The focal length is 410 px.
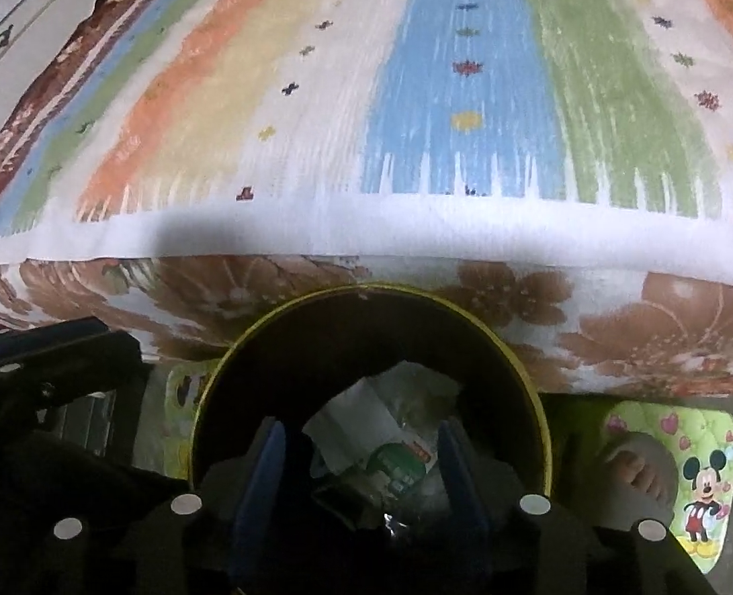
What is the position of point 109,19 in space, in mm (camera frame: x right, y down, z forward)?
(-646, -729, 721)

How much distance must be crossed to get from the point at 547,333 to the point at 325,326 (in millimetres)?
168

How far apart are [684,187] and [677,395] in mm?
305

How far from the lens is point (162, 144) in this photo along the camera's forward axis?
33.1cm

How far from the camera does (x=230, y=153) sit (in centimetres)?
29.1

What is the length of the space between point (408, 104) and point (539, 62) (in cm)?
10.6

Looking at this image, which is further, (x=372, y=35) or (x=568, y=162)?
(x=372, y=35)

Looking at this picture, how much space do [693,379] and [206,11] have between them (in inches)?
31.14

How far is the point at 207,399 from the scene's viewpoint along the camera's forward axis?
11.07 inches

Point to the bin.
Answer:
(539, 434)

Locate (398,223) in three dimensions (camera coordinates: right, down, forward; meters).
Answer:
(0.019, -0.043, 0.236)

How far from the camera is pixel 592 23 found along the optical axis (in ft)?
0.84

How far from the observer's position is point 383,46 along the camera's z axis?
29.9 cm

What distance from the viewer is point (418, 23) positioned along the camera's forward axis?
306 mm

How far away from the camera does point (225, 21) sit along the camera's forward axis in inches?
17.27

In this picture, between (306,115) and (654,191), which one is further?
(306,115)

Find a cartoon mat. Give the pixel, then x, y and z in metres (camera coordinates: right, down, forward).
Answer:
[693, 474], at (0.397, 0.203, 0.346)

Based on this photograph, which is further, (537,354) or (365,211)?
(537,354)

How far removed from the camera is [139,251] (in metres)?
0.30
